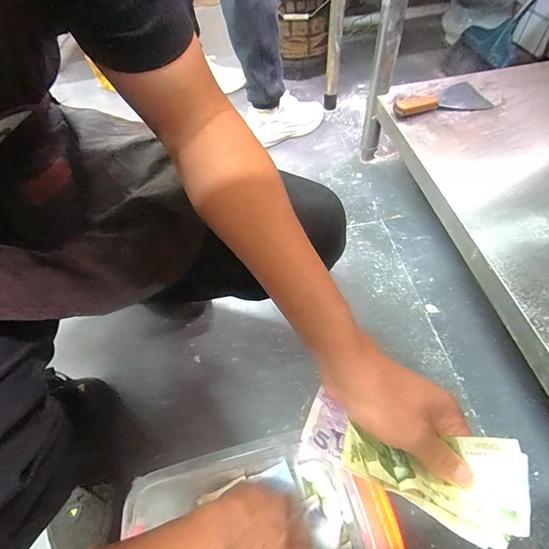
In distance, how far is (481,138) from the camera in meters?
0.64

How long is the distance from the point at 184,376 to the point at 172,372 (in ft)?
0.08

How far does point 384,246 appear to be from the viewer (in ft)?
2.44

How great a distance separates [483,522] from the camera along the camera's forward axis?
21.7cm

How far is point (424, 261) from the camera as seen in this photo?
0.71 metres

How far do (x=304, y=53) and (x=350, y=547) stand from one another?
132.3cm

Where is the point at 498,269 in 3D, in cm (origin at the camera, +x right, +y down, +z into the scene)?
(32.9, -0.8, 46.9)

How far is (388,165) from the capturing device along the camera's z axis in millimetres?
900

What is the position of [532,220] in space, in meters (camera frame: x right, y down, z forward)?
(0.418, -0.088, 0.517)

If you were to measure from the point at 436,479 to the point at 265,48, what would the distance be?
35.50 inches

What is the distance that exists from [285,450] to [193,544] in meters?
0.14

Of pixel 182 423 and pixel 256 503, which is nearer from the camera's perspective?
pixel 256 503

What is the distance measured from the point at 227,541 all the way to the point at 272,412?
24.9 cm

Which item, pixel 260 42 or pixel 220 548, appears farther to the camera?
pixel 260 42

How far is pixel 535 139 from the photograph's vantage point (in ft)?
2.11

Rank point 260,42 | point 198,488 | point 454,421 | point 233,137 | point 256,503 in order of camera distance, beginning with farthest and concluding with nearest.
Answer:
point 260,42 > point 198,488 > point 256,503 > point 233,137 > point 454,421

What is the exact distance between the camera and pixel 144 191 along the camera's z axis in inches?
14.55

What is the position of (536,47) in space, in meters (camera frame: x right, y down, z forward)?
(0.887, -0.770, 1.081)

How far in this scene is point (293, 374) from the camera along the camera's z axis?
1.912ft

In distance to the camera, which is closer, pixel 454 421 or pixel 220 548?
pixel 454 421

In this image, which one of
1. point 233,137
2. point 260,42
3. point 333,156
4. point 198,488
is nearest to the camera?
point 233,137

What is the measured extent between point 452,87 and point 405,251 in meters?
0.41

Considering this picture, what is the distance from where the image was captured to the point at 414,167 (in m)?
0.64
